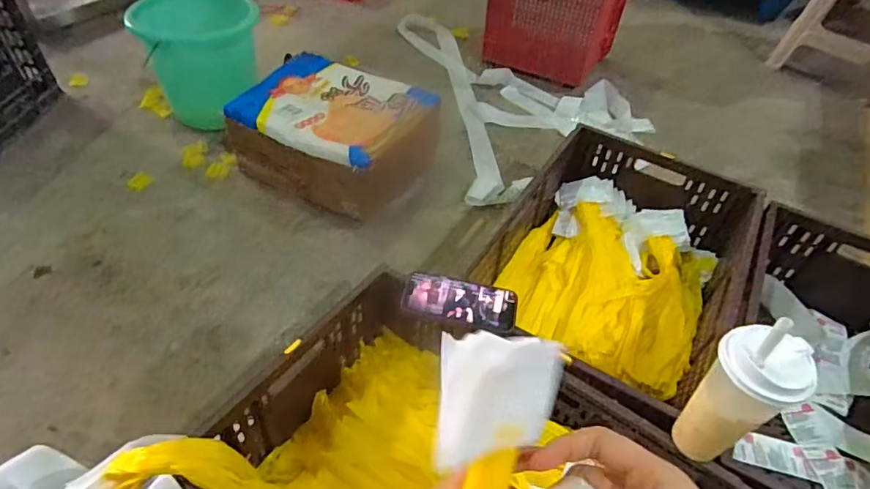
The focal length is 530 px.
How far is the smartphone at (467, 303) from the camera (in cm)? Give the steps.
Edge pixels: (405, 287), (515, 315)
Actual size across the line of sight ≈ 16.6 cm
Size in pixels = sqrt((515 - 405)^2 + (315 - 287)^2) = 114 px
Depth = focal length * actual size / size in pixels = 530 * 16.6 / 114 = 77.2 cm
